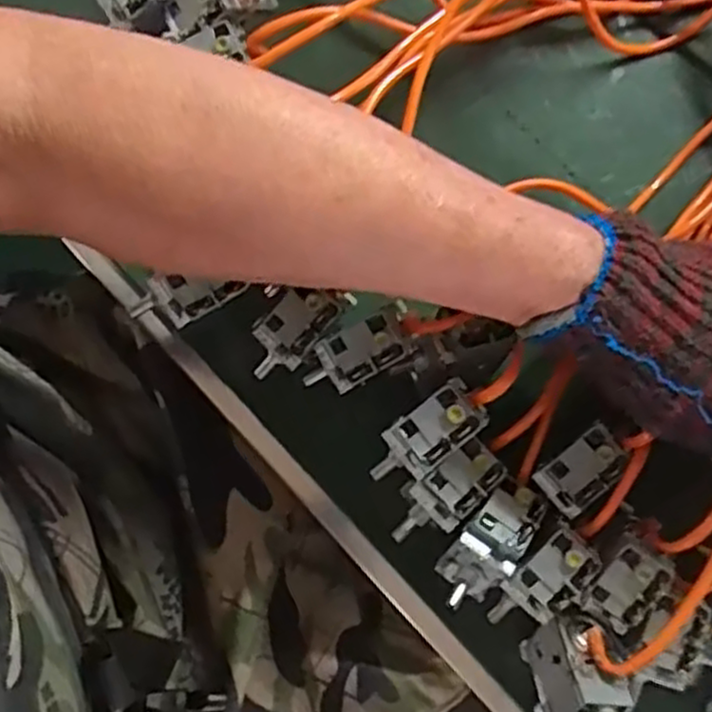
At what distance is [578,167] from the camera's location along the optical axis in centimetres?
39.4

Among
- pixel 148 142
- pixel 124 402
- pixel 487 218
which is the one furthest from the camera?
pixel 124 402

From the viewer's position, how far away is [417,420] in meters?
0.310

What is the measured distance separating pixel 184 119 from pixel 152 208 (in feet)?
0.108

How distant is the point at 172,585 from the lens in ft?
1.322

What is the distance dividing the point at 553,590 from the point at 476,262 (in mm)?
140

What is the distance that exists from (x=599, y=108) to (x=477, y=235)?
0.181 metres

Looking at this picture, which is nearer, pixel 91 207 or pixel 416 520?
pixel 91 207

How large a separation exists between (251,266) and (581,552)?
17.6 cm

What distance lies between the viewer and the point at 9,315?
0.442m

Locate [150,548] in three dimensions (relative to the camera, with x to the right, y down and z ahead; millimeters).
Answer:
(-108, 101, 397)

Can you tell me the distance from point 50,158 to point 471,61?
0.810ft

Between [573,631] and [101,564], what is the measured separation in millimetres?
221

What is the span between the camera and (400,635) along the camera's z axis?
0.438m

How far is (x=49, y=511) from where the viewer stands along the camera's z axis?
35.4 cm

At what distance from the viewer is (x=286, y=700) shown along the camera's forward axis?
0.405 meters

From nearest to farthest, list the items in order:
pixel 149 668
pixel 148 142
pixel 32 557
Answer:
pixel 148 142, pixel 32 557, pixel 149 668

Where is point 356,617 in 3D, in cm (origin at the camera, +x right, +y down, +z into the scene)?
(0.0, 14.7, 42.5)

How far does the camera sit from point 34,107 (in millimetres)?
234

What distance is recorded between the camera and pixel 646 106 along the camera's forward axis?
1.320ft

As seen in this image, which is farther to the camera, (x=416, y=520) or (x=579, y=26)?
(x=579, y=26)

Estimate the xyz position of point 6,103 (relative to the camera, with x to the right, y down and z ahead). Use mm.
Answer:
(-106, -76, 230)
